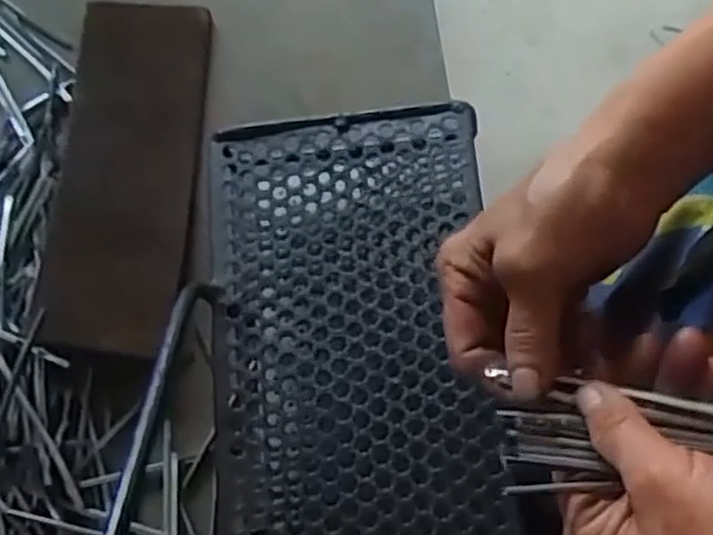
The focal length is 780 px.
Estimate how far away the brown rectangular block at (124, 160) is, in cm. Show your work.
Edge pixels: (153, 6), (100, 353)
Physical span: about 22.8 cm
Apparent span = sqrt((153 - 100)^2 + (353 - 6)^2) = 351 px
Distance = focal length * physical span / apparent span = 780 * 22.8 / 351 = 50.7 cm
